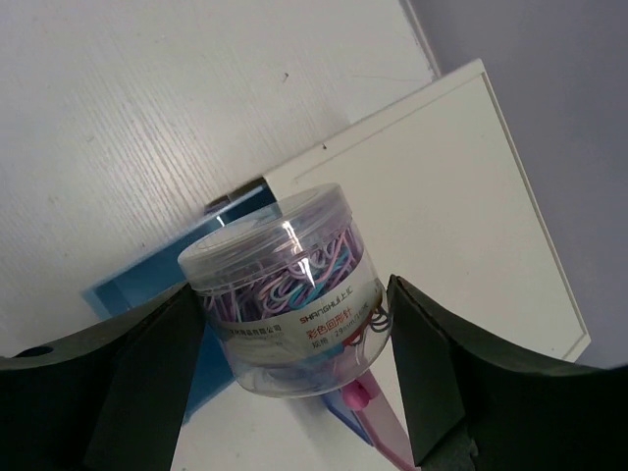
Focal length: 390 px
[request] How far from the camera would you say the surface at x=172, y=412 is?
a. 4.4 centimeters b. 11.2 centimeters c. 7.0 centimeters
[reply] b.
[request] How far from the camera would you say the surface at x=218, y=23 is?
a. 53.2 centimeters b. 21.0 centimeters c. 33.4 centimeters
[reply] c.
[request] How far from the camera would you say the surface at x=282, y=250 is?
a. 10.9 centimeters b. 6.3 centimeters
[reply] a.
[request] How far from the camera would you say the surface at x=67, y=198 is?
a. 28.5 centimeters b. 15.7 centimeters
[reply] a.
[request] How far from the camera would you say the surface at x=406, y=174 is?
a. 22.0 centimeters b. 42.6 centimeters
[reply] a.
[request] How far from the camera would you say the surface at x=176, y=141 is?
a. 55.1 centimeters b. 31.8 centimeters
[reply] b.
